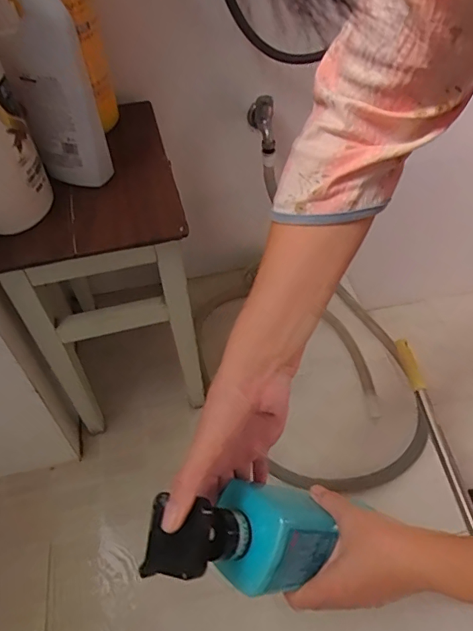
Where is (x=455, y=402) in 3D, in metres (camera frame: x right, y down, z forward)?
(0.505, 0.199, 1.117)

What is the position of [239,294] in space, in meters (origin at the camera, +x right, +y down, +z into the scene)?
(0.006, -0.045, 0.991)

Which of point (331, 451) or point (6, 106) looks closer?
point (6, 106)

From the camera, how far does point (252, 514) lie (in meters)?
0.401

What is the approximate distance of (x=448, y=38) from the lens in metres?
0.282

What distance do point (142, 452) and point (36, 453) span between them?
16.8cm

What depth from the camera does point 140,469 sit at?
2.500 feet

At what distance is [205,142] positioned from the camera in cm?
83.7

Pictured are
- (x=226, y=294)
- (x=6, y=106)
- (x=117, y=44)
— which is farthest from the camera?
(x=226, y=294)

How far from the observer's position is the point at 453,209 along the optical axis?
1.285m

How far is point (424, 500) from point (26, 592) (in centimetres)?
58.4

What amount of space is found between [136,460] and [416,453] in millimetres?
441

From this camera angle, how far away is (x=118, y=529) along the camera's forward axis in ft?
2.386

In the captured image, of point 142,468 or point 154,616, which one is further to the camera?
point 142,468

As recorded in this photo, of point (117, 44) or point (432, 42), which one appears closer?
point (432, 42)

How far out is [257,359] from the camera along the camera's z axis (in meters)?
0.363

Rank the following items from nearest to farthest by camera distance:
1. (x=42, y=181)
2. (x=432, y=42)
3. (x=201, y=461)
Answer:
(x=432, y=42) < (x=201, y=461) < (x=42, y=181)

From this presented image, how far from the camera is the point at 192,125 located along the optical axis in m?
0.805

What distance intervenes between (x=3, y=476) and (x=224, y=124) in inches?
27.73

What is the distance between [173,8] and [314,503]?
70.2 cm

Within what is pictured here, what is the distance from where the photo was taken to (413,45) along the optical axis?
0.289m

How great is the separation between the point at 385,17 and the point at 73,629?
30.41 inches

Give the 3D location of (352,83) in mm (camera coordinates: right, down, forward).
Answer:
(83, -166, 334)
